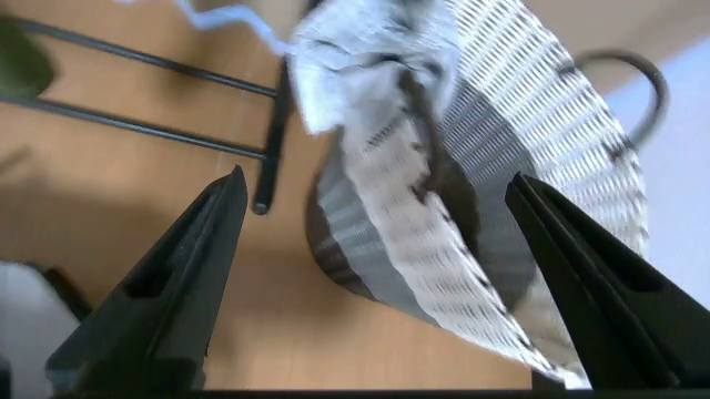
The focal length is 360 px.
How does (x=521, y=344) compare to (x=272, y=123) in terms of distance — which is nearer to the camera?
(x=521, y=344)

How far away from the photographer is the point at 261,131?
2.441 feet

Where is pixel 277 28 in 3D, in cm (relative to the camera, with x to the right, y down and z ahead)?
(-17.3, -39.4, 80.7)

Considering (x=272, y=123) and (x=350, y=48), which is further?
(x=272, y=123)

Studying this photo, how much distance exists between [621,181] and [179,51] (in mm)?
804

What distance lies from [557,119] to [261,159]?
1.762 feet

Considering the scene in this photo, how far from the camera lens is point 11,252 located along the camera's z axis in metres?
0.545

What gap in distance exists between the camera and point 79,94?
63.4 centimetres

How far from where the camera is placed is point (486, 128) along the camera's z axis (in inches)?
25.59

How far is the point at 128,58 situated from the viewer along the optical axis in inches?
26.79

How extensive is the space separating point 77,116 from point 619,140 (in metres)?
0.861

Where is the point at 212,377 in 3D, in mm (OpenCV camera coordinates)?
(-245, 305, 613)

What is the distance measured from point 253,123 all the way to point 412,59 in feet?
1.540

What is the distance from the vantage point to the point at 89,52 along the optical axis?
657 mm

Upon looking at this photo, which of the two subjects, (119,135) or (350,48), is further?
(119,135)

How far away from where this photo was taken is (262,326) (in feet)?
2.154

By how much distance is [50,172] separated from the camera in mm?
590

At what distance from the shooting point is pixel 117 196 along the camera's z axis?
0.618m

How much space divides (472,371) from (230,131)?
2.417 ft

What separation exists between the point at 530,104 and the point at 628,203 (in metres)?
0.214

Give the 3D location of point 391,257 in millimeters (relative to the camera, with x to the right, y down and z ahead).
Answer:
(50, 75, 479)
